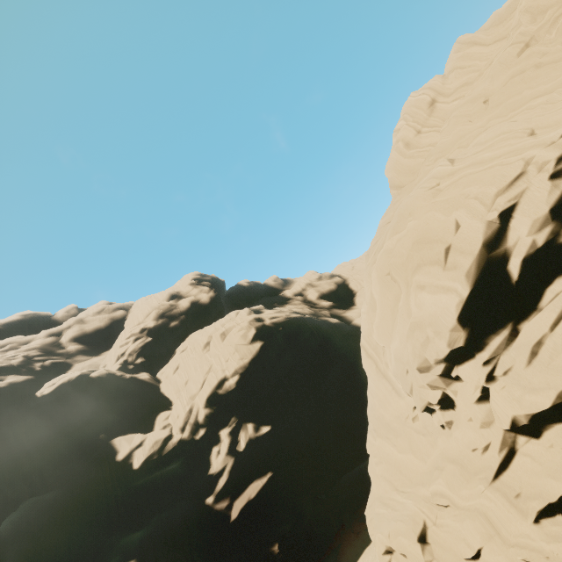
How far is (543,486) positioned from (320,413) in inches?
1586

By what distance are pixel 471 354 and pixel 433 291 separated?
11.0 feet

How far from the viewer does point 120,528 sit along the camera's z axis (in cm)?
3675

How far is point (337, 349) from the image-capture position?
57562 mm

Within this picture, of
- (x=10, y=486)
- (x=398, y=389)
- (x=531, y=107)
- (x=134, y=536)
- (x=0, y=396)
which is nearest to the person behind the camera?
(x=531, y=107)

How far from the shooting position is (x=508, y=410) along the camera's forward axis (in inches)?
497

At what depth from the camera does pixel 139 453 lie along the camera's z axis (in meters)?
43.1

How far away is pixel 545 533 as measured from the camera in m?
11.9

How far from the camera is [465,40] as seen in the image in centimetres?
2473

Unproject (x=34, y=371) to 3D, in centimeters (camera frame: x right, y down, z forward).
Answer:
(-5227, 1910, 5962)

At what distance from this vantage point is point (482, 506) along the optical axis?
13.7m

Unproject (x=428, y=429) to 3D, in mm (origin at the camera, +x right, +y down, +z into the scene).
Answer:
(9733, 9849, 18594)

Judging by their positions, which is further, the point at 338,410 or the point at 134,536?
the point at 338,410

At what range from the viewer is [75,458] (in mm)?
43438

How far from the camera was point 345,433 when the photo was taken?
47188mm

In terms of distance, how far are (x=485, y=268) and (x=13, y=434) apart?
68.3m

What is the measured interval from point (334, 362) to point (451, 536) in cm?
4059

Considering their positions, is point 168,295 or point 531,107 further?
point 168,295

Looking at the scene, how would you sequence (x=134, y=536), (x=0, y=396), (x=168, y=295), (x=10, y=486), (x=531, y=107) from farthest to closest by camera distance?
(x=168, y=295), (x=0, y=396), (x=10, y=486), (x=134, y=536), (x=531, y=107)

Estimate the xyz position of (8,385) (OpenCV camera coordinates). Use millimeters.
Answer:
(-50759, 19535, 52312)

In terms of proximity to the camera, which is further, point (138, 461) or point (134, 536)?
point (138, 461)

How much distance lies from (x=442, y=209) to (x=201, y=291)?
71516mm

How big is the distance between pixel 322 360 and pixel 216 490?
89.7ft
